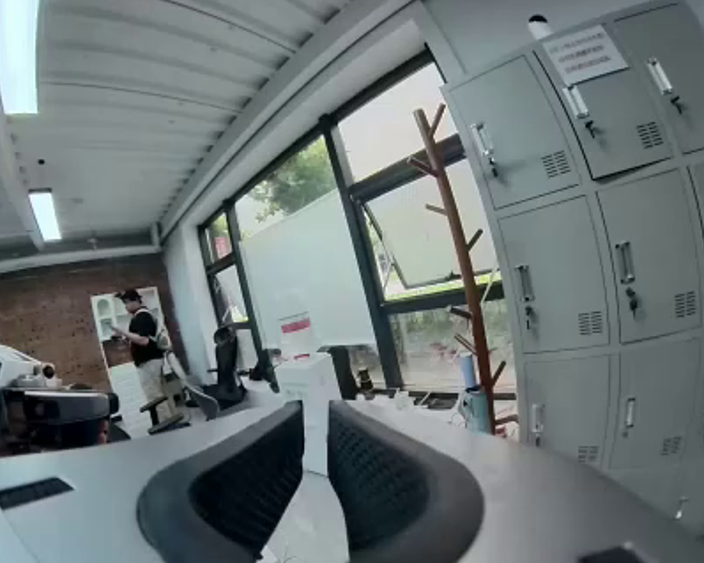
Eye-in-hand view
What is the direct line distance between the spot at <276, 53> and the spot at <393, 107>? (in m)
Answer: 0.93 metres
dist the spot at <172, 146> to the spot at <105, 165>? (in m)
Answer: 0.75 metres
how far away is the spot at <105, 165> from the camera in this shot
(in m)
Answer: 1.86 metres
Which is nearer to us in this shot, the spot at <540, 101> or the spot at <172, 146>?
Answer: The spot at <540, 101>
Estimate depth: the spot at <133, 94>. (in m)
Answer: 1.30 metres
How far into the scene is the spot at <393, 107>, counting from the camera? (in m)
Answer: 1.73 metres
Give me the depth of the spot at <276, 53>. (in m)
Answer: 1.50 metres
